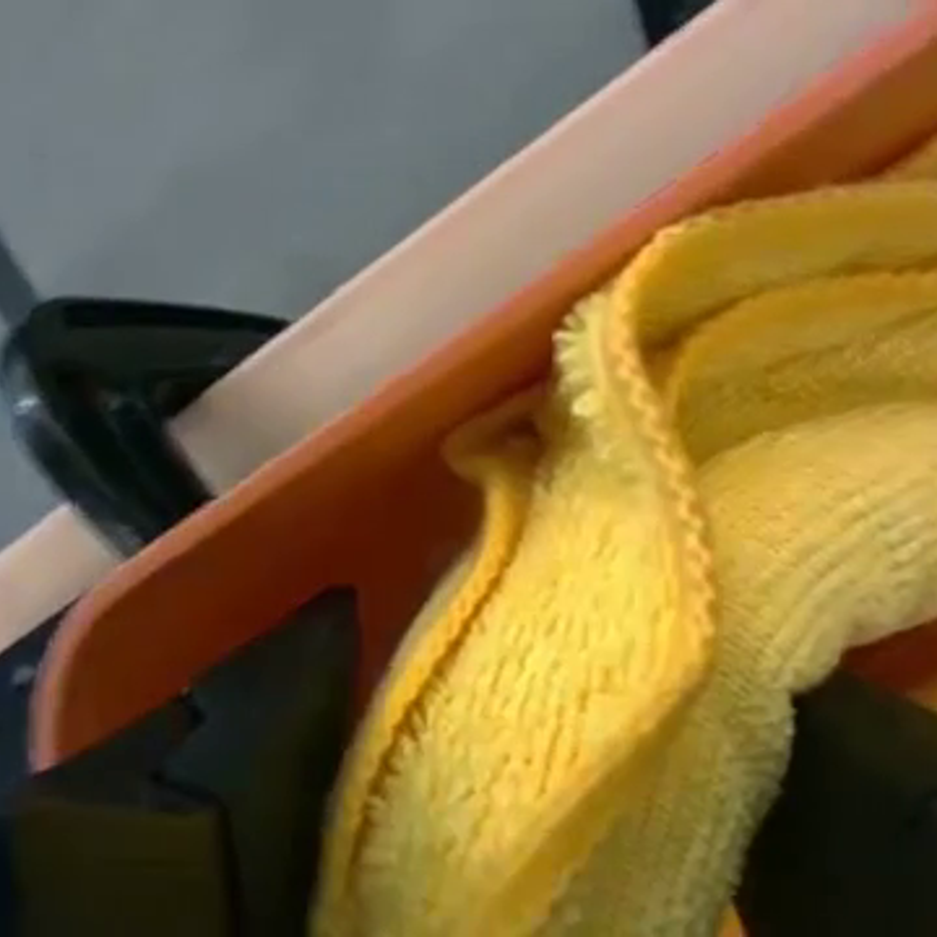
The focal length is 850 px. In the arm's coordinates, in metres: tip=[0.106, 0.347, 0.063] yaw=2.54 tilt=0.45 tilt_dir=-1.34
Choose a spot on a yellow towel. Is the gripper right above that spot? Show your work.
Yellow towel: pixel (584, 756)
Going straight down, the gripper lands at: (511, 623)
Offset right in the picture ~ 0.017 m
Offset up in the picture ~ -0.002 m
Picture right, in the arm's axes = (cos(yaw), sin(yaw)) = (cos(2.54), sin(2.54)) = (-0.824, 0.566)
Picture up, in the arm's axes = (-sin(yaw), cos(yaw)) = (-0.566, -0.824)
Move = offset right * picture right + offset up * picture up = 0.017 * (-0.824, 0.566) + (-0.002) * (-0.566, -0.824) = (-0.013, 0.011) m
Target = tip + move = (0.106, 0.347) + (-0.013, 0.011) = (0.093, 0.358) m
Distance to move = sqrt((-0.013)**2 + 0.011**2) = 0.017 m
Lined up (within 0.02 m)? 0.017 < 0.02, so yes
